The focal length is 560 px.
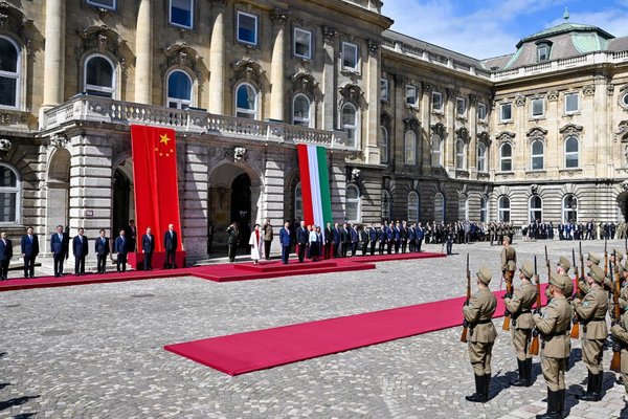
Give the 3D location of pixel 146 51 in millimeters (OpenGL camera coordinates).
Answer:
(-8062, 7559, -26688)

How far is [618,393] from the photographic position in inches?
319

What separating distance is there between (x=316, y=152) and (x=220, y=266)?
27.6ft

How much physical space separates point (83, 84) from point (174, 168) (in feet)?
21.5

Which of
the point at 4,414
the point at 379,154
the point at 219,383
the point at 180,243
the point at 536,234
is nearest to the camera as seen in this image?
the point at 4,414

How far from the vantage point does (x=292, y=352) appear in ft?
32.3

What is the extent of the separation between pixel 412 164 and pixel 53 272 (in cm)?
3127

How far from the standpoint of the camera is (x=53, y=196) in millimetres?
24234

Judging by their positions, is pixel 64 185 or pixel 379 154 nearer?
pixel 64 185

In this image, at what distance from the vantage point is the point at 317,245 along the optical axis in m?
25.5

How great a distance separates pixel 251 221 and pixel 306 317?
48.6 feet

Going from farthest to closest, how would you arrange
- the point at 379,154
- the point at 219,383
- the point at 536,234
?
the point at 536,234 > the point at 379,154 > the point at 219,383

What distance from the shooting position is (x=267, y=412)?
707cm

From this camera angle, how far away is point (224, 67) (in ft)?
96.8

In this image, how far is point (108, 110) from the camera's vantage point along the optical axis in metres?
21.7

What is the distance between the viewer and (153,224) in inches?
865

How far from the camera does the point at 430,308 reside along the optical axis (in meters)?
14.3

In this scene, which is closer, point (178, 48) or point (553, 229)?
point (178, 48)

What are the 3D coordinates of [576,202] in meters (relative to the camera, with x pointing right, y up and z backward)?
(23.03, 0.60, -48.84)

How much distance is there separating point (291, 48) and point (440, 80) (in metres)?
19.5

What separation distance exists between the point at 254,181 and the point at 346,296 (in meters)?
12.0

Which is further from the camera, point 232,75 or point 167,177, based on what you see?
point 232,75

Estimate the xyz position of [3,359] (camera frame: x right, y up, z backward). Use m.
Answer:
(-5.14, -2.49, -9.21)
